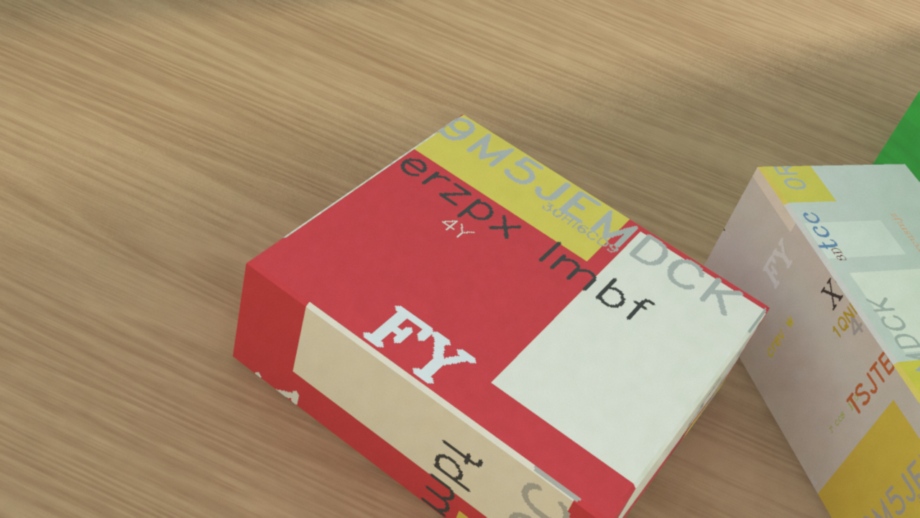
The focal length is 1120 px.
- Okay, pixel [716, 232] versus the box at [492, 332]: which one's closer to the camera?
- the box at [492, 332]
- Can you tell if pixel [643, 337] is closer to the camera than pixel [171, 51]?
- yep
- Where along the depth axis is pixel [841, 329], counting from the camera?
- 23.7 cm
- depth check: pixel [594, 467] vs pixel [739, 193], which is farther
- pixel [739, 193]
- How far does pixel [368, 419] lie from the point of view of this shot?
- 21.8 cm
